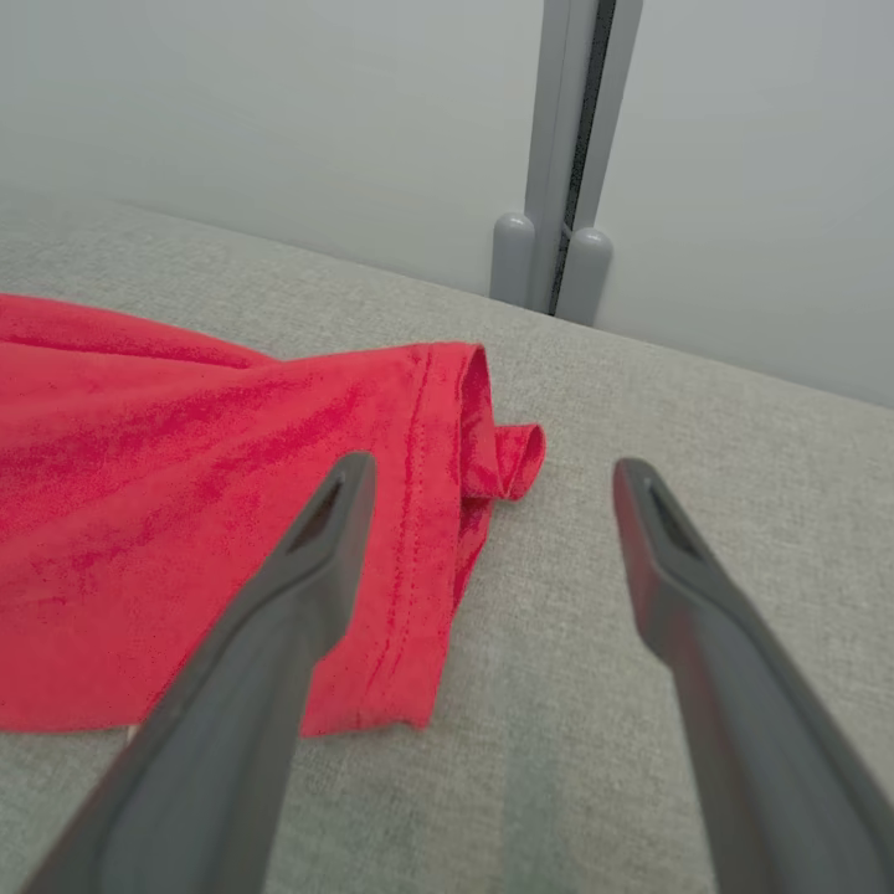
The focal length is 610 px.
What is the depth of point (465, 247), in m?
0.576
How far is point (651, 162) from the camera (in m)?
0.467
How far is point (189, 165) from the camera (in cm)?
62.1
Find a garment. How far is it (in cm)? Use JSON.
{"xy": [19, 496], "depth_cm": 17.5}
